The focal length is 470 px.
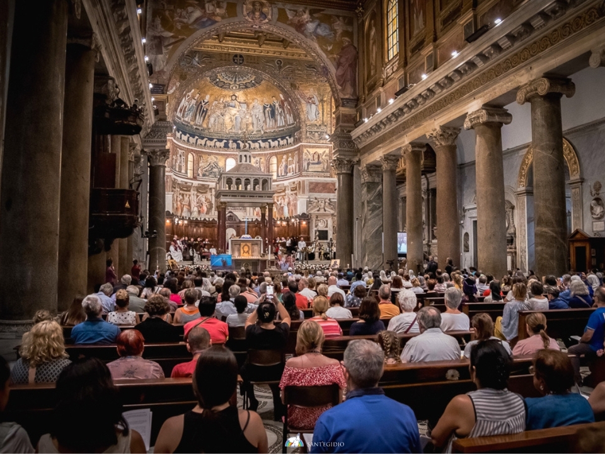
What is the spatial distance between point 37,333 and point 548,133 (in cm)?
1128

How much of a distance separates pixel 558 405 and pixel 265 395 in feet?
13.4

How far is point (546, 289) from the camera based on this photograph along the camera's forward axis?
8.23 meters

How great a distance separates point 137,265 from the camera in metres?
16.1

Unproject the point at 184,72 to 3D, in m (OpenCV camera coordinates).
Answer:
(-7.53, -9.87, 30.45)

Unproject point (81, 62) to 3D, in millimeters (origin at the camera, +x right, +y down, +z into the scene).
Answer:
(-4240, -3155, 9221)

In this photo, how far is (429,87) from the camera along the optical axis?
15616 mm

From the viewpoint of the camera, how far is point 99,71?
11.9 m

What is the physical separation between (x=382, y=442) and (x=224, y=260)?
75.7ft

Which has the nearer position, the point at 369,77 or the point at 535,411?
the point at 535,411

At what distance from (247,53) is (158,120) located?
11.8 metres

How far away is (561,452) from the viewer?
2.18 metres

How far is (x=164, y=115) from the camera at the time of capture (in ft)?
70.0

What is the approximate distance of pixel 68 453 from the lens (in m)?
1.91

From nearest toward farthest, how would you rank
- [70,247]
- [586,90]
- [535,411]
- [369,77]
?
[535,411]
[70,247]
[586,90]
[369,77]

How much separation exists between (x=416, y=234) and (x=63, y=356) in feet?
52.2

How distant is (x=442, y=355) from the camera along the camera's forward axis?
4.11m

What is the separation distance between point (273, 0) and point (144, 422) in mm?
21909

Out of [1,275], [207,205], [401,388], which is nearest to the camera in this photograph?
[401,388]

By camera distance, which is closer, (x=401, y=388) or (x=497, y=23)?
(x=401, y=388)

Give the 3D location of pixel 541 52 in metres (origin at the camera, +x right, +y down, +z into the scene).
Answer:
(5.60, -4.09, 10.99)

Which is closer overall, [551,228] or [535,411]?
[535,411]

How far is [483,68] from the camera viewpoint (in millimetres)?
13194
